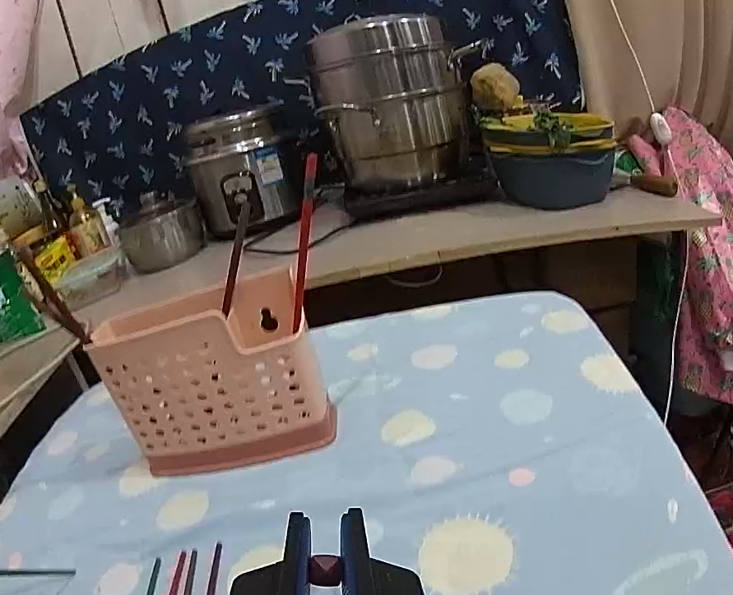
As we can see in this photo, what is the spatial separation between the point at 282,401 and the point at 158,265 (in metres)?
0.700

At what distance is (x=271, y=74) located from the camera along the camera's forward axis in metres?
1.150

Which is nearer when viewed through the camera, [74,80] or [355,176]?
[355,176]

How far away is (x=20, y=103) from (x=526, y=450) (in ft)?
4.960

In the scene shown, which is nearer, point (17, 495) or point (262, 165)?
point (17, 495)

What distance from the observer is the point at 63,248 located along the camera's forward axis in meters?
1.037

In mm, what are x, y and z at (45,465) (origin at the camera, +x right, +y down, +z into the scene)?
(-378, 182, 489)

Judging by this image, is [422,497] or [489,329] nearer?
[422,497]

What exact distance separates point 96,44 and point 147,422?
1269mm

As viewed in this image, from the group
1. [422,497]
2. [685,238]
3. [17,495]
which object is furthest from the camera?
[685,238]

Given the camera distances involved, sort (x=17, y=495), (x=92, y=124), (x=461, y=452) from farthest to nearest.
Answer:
(x=92, y=124) > (x=17, y=495) > (x=461, y=452)

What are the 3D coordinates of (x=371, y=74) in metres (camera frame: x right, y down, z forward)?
(0.014, -0.389, 0.824)

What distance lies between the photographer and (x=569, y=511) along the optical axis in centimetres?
29.8

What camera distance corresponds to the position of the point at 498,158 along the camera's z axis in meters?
0.842

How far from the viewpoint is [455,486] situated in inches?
13.54

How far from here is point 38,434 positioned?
628 mm

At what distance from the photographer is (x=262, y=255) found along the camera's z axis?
89.0 centimetres

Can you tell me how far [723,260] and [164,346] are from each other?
0.904 meters

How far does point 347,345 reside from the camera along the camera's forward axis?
583 mm

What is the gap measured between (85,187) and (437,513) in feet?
4.409

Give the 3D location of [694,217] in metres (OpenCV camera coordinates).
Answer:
(0.533, -0.158, 0.705)

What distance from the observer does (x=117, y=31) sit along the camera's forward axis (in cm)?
116.6

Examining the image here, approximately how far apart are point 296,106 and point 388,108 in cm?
43.3
